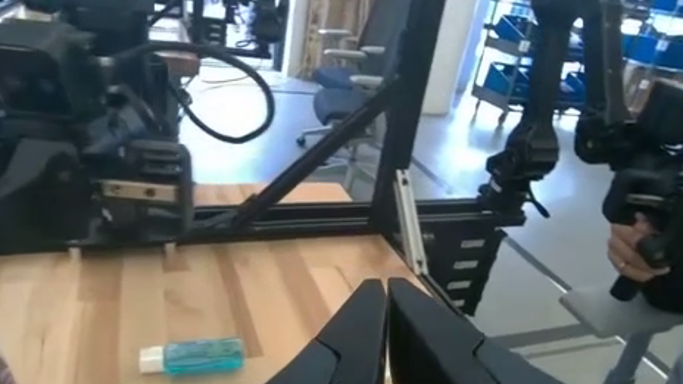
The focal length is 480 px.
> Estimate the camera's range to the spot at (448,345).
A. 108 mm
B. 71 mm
B. 71 mm
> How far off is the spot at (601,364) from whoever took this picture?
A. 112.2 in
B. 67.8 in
B. 67.8 in
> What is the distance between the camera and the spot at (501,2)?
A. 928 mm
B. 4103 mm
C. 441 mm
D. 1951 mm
B. 4103 mm
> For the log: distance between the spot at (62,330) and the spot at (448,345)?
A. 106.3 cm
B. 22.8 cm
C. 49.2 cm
C. 49.2 cm
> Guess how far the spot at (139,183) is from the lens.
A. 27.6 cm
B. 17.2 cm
A. 27.6 cm
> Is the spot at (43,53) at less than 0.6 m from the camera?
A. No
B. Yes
B. Yes
